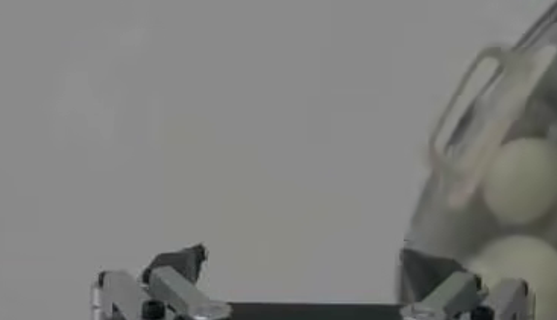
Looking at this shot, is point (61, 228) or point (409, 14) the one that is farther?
point (61, 228)

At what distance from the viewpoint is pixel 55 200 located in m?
0.663

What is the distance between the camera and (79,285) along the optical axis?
672 millimetres

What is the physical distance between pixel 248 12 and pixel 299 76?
0.103m

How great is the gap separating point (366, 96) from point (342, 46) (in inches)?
2.76

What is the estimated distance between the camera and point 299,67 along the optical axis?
2.058 ft

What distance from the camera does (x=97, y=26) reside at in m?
0.630

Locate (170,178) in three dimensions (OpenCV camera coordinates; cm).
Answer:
(-13.9, 2.3, 65.2)

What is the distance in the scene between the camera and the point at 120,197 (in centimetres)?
65.8

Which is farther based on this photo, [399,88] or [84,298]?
[84,298]

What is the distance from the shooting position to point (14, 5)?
632mm

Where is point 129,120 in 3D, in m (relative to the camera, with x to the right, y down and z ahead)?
(-0.192, -0.051, 0.645)

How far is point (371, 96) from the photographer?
0.628m

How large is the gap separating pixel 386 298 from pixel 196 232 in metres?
0.260

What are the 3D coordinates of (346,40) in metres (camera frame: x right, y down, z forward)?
(0.086, -0.151, 0.619)

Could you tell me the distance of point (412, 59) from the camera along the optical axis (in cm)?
61.9

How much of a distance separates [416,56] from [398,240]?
0.234m

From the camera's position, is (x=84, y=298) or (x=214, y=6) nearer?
(x=214, y=6)

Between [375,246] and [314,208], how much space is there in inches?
3.63

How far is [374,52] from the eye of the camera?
2.032ft

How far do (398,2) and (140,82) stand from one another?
13.43 inches
